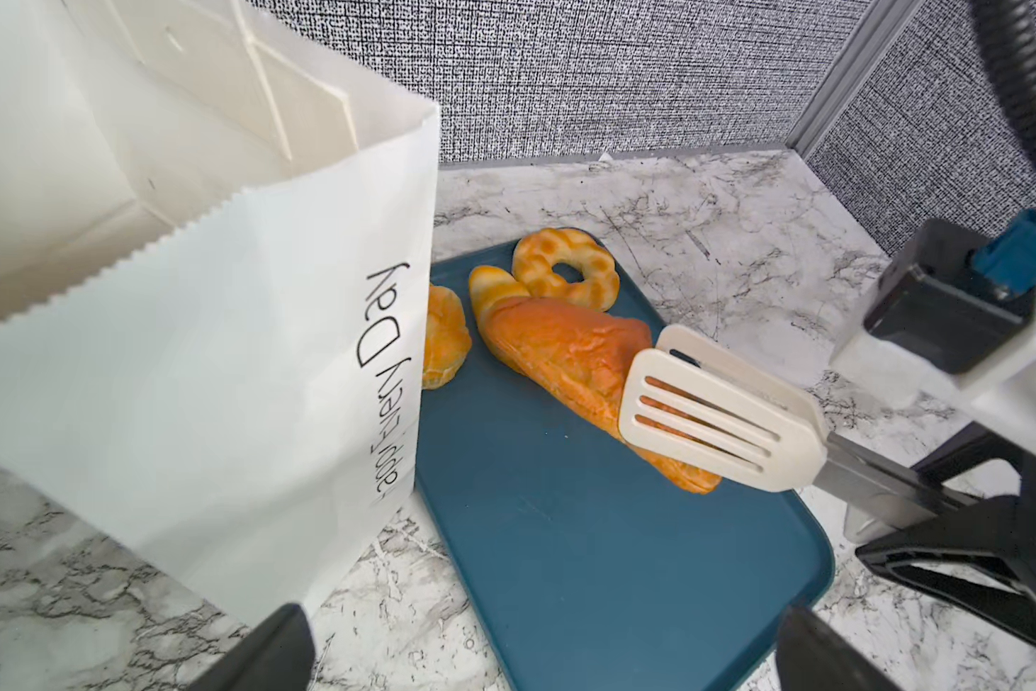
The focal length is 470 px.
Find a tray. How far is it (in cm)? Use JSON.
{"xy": [634, 583], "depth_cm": 33.5}
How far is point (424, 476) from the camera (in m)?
0.34
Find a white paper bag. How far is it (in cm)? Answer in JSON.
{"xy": [195, 391], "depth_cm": 10.6}
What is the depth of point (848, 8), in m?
0.63
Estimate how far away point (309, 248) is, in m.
0.11
